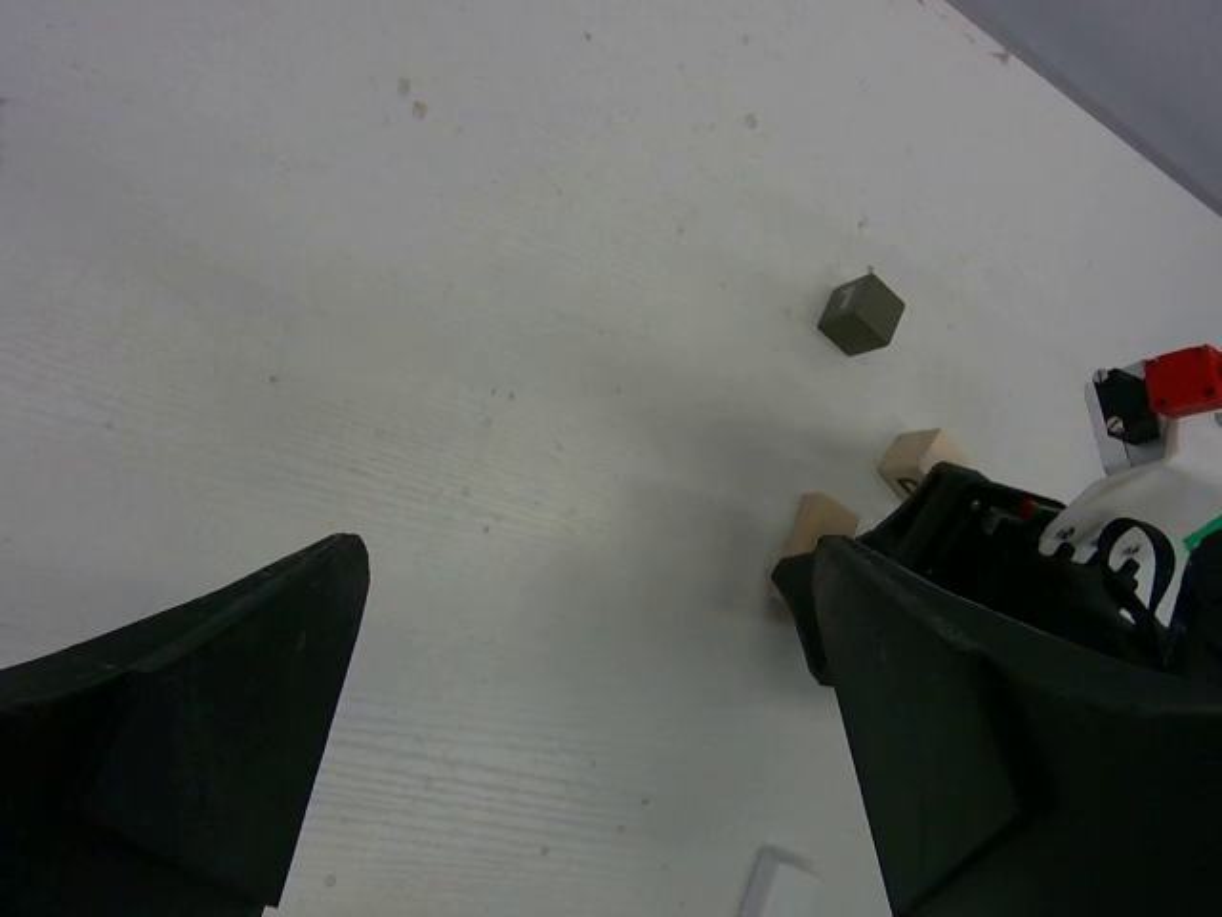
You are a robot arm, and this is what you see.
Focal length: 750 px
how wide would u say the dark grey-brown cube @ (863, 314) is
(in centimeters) Around 4.2 cm.
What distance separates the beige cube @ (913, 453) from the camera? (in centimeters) Around 41.1 cm.
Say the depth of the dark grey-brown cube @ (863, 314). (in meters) Around 0.392 m.
